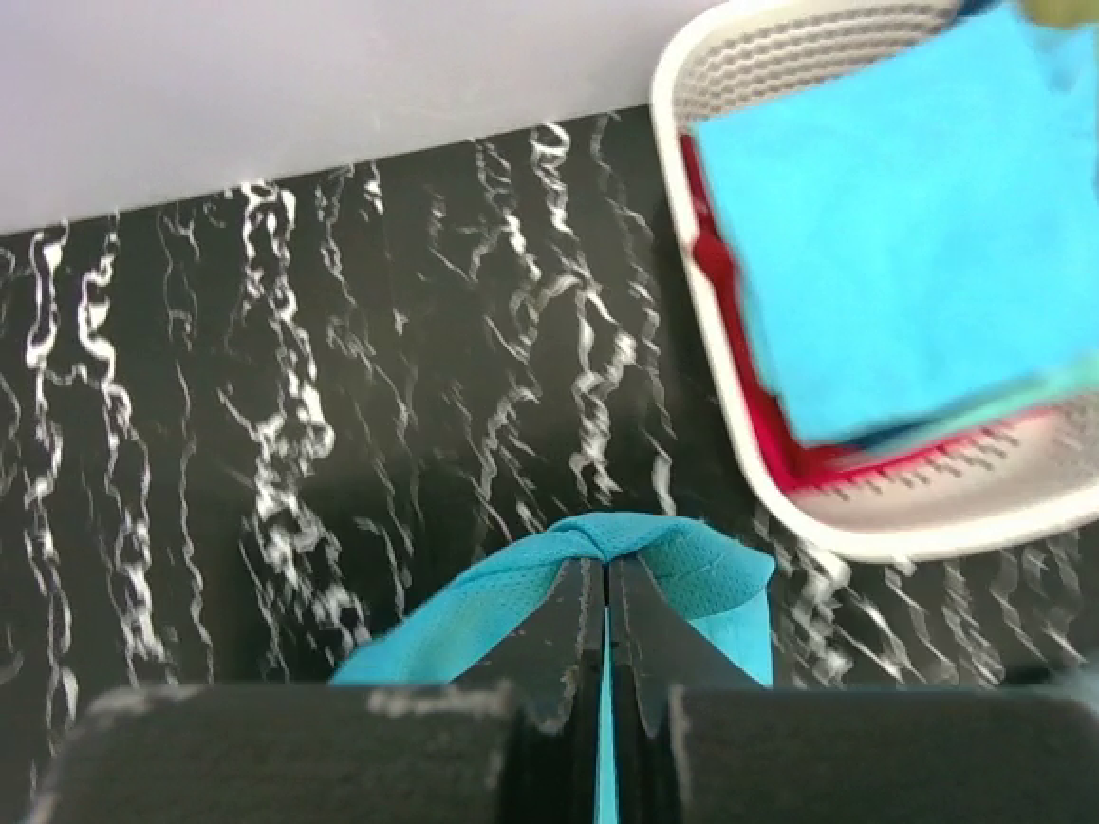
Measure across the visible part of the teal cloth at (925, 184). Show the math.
True size: about 20.8 cm
Endpoints: (884, 59), (996, 394)
Size in pixels = sqrt((996 - 884)^2 + (394 - 59)^2) = 353 px
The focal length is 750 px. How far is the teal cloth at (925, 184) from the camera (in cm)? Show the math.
Depth = focal length * true size / size in pixels = 750 * 20.8 / 353 = 44.2 cm
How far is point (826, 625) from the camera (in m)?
0.469
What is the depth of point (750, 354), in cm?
42.9
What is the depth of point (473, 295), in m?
0.521
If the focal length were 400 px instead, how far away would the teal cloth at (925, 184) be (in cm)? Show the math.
Depth = focal length * true size / size in pixels = 400 * 20.8 / 353 = 23.6 cm
